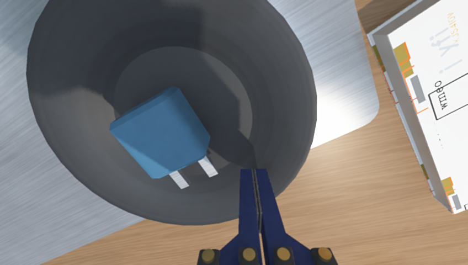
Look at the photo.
<question>Tool tip moves 1.7 inches along its heading. Still short of the plate at (193,55) afterwards? Write 1 for yes and 0 for no.</question>
<answer>0</answer>
<question>how much to nudge the hand left or right for the spot at pixel (357,187)
Answer in inches. A rough figure will do.</question>
<answer>3 inches to the right</answer>
<question>what correction lines the end effector up with the plate at (193,55)? horizontal and vertical
Answer in inches. A rough figure will do.</question>
<answer>1 inch to the left, 3 inches up</answer>
<question>In the image, to point at the charger at (165,136), up or down for the end effector?</question>
<answer>up</answer>
<question>Going by the picture from the wrist, should the gripper shift up or shift down to point at the spot at pixel (357,187)?</question>
<answer>down</answer>
<question>Is the pointing axis of your fingers within 1.6 inches of the spot at pixel (144,86)? Write 1 for yes and 0 for no.</question>
<answer>0</answer>
